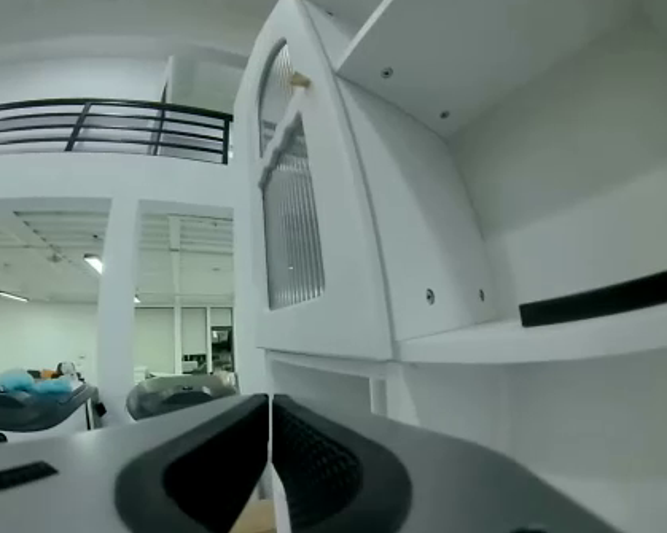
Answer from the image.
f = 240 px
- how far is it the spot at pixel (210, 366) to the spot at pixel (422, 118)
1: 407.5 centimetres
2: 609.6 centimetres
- 2: 609.6 centimetres
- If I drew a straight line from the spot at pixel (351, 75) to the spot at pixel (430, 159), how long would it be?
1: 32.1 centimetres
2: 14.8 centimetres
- 2: 14.8 centimetres
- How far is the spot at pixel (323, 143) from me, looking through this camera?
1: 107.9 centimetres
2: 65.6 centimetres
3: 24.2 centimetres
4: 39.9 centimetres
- 3: 24.2 centimetres
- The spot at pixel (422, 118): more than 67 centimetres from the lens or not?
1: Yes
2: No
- 2: No
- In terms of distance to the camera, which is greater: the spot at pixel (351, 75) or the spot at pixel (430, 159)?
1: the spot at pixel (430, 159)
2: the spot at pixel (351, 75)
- 1: the spot at pixel (430, 159)
